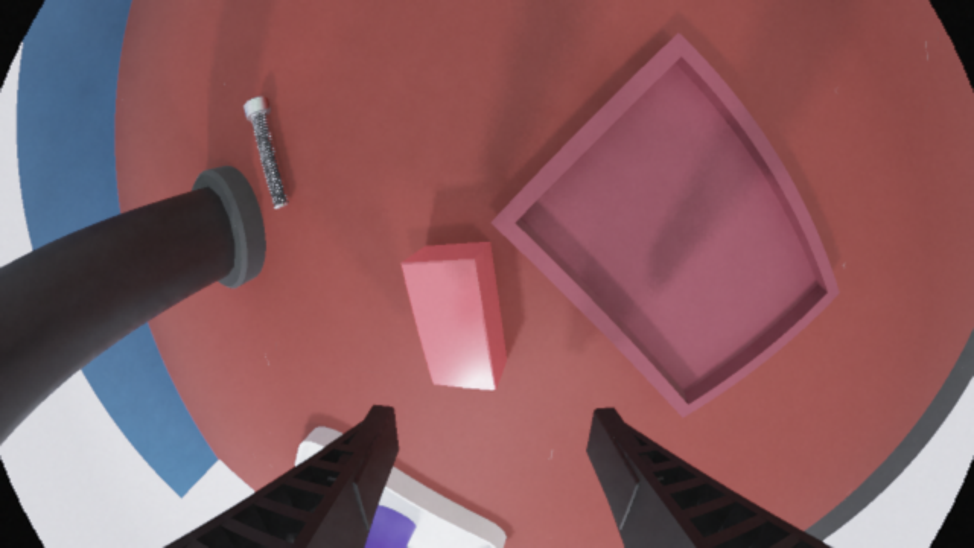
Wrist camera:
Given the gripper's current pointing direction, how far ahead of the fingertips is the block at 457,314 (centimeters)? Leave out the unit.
2.9

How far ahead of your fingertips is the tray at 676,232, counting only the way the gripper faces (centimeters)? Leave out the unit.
1.6

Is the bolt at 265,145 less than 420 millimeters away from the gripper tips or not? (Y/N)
Y.

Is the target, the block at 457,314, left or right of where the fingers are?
left

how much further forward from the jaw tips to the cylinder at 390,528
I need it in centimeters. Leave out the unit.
12.8

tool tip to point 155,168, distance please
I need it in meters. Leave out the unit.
0.420

